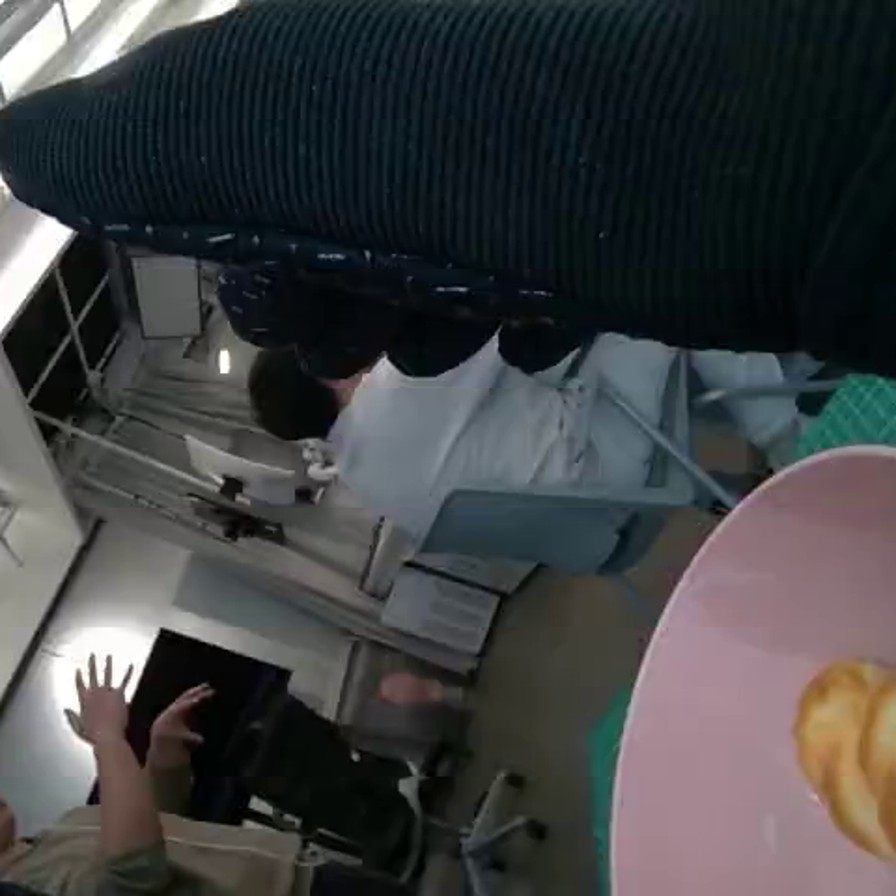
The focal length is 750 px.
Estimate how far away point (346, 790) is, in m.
2.599
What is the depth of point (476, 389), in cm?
139.0
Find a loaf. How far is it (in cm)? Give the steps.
Position in the image: (872, 747)
Edges: (866, 659), (866, 850)
Size in pixels = 850 − 659 = 191 px
Physical size ≈ 5.6 cm
Depth = focal length × physical size / size in pixels = 750 × 5.6 / 191 = 22.0 cm
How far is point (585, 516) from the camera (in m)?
1.387
